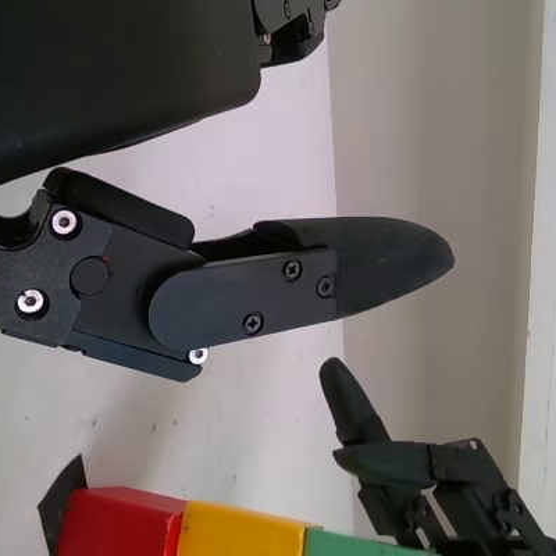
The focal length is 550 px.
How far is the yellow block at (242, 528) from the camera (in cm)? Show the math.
Physical span ≈ 4.7 cm
Edge pixels: (182, 528), (305, 528)
Span in pixels = 305 - 182 = 123 px
Distance from the camera = focal length · physical span / span in pixels = 550 · 4.7 / 123 = 21.0 cm
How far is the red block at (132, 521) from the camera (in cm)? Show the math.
Physical span ≈ 4.8 cm
Edge pixels: (64, 521), (181, 521)
Span in pixels = 181 - 64 = 117 px
Distance from the camera = focal length · physical span / span in pixels = 550 · 4.8 / 117 = 22.6 cm
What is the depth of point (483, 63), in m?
0.411
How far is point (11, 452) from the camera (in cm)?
19.3
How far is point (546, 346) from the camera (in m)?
0.443
